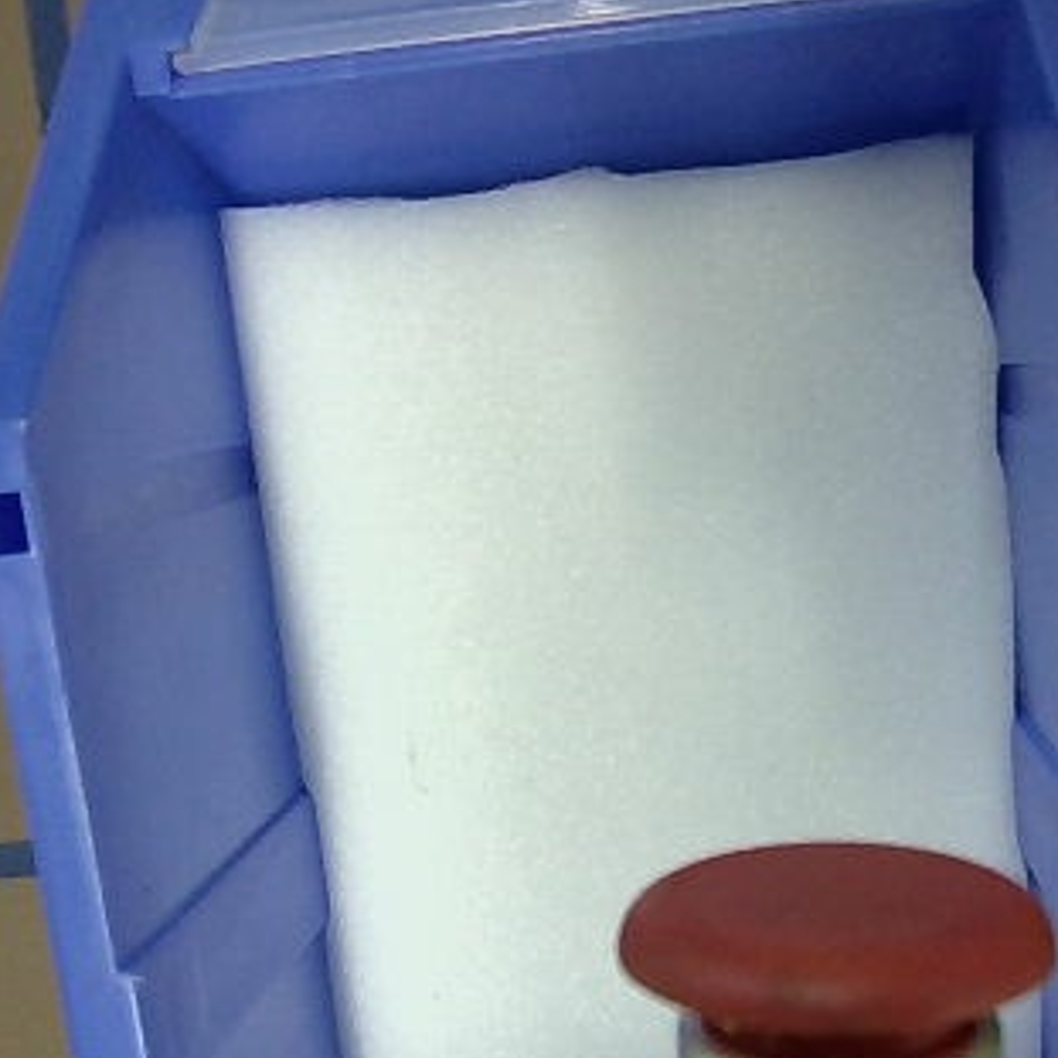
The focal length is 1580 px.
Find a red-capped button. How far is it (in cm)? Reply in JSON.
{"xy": [841, 957], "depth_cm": 13.5}
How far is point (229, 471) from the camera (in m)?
0.349
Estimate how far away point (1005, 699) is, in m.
0.370
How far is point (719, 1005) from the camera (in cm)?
13.7
